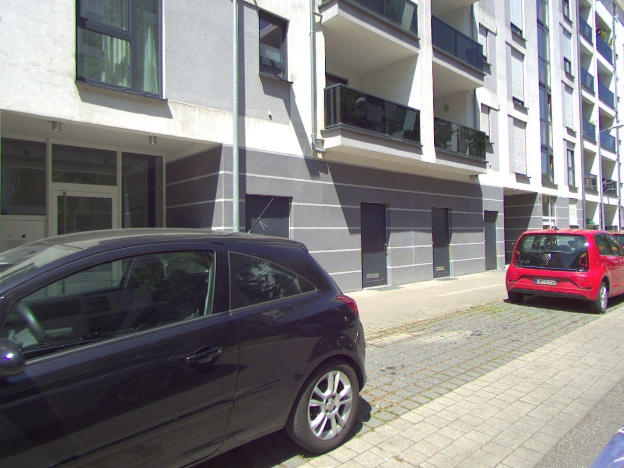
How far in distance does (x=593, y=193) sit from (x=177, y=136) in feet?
81.0

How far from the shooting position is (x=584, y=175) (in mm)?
23089

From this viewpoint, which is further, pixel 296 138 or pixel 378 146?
pixel 378 146

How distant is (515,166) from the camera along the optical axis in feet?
56.0

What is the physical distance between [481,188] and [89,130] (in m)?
12.5

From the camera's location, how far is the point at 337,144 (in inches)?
369

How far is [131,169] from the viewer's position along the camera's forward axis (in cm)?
1164

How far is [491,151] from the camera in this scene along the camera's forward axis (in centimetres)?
1571

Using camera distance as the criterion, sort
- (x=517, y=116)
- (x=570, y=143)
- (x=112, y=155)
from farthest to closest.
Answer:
(x=570, y=143) → (x=517, y=116) → (x=112, y=155)

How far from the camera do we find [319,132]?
31.5ft

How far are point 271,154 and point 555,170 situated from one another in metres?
17.3

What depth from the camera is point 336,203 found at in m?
9.98

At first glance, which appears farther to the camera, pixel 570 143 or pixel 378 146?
pixel 570 143

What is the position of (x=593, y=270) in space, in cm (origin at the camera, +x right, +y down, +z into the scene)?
(495, 62, 773)

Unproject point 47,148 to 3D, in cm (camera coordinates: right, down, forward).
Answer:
(-516, -160, 797)

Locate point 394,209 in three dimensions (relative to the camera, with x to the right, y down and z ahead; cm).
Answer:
(219, -64, 1149)

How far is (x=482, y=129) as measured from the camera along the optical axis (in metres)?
13.9

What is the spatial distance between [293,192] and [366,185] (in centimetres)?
243

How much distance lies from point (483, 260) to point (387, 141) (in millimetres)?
6804

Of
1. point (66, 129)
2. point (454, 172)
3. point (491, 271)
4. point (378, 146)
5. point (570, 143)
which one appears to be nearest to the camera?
point (66, 129)

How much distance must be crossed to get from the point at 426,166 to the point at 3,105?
10.4 metres

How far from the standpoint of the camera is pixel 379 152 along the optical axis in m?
10.6

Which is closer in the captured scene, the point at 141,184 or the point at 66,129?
the point at 66,129
